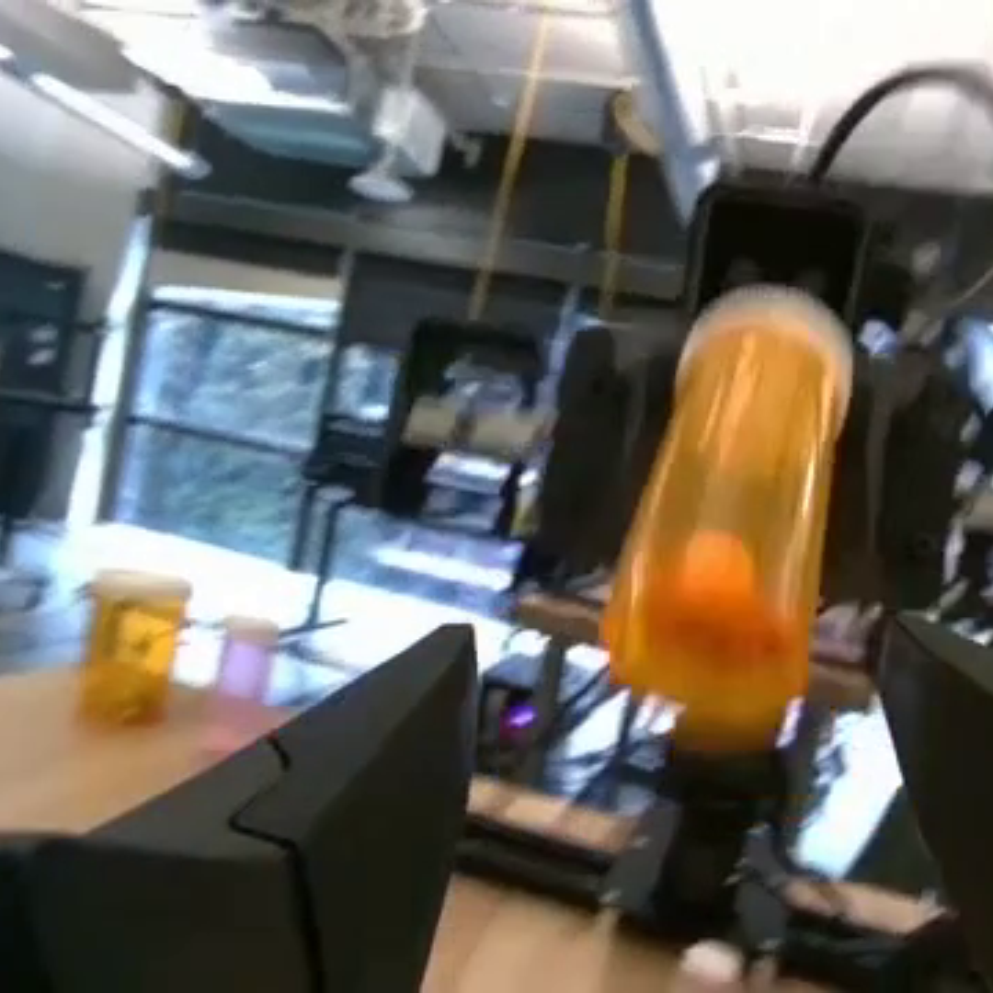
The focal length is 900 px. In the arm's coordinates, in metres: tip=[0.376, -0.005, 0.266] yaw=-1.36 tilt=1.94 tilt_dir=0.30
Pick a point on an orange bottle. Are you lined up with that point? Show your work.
Orange bottle: at (713, 605)
Where the gripper would land, going straight down: (679, 660)
Gap right in the picture: about 0.001 m
Gap up in the picture: about -0.009 m (measured in the arm's xy plane; from this camera angle, the point appears above the landing spot)
Picture right, in the arm's axes = (cos(yaw), sin(yaw)) = (cos(-1.36), sin(-1.36)) = (0.209, -0.978)
Picture up, in the arm's axes = (-sin(yaw), cos(yaw)) = (0.978, 0.209)
Move = gap right * picture right + gap up * picture up = 0.001 * (0.209, -0.978) + (-0.009) * (0.978, 0.209) = (-0.009, -0.003) m
Target = tip + move = (0.376, -0.005) + (-0.009, -0.003) = (0.367, -0.008) m
Distance to move = sqrt((-0.009)^2 + (-0.003)^2) = 0.009 m
Lined up (within 0.02 m)? 0.009 < 0.02, so yes
